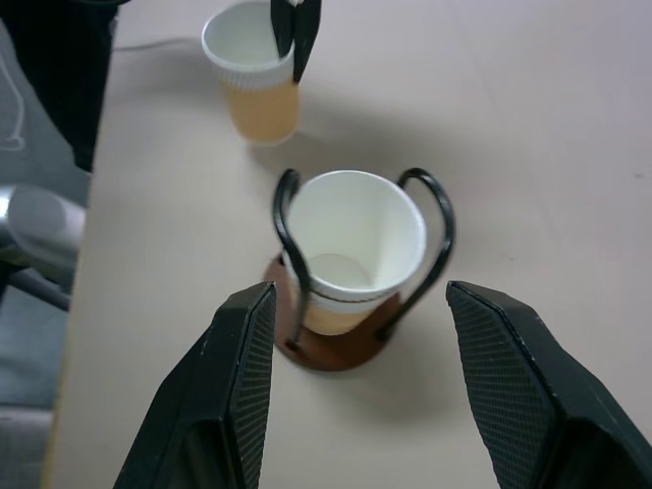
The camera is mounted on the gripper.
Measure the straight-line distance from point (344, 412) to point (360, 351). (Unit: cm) 4.1 centimeters
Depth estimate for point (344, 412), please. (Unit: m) 0.270 meters
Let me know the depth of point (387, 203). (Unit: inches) 8.6 inches
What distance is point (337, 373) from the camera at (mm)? 281 millimeters
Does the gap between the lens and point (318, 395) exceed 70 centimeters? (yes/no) no
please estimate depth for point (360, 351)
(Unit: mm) 282 millimeters
